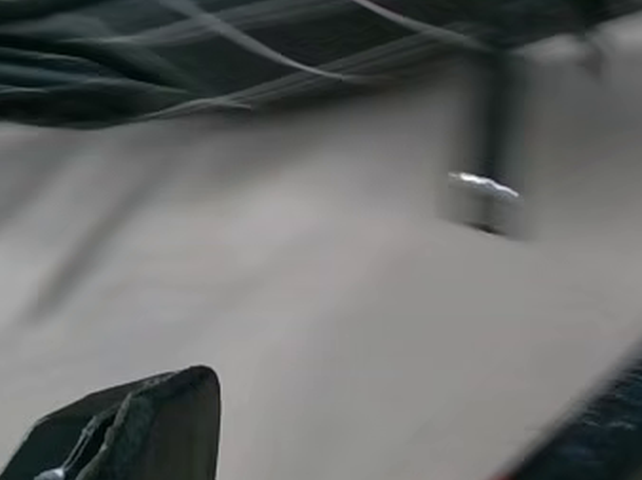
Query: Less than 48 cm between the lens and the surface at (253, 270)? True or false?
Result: True.
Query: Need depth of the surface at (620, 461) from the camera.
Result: 12.6 cm.
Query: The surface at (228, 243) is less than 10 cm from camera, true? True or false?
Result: False.
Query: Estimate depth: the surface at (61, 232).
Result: 24.3 cm.
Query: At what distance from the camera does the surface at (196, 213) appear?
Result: 22.0 cm.
